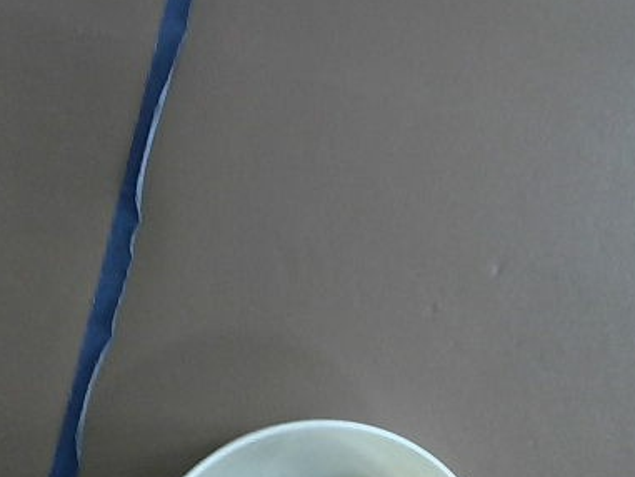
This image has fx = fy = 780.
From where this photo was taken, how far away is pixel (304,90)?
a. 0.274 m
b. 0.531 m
a. 0.274 m
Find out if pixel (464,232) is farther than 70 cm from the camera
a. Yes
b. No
b. No
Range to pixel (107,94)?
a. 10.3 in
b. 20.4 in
a. 10.3 in
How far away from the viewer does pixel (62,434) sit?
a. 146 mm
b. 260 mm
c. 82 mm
b. 260 mm
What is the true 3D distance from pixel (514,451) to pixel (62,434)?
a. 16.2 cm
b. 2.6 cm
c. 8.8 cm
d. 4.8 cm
a. 16.2 cm
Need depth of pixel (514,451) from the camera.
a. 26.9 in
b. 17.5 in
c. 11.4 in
c. 11.4 in
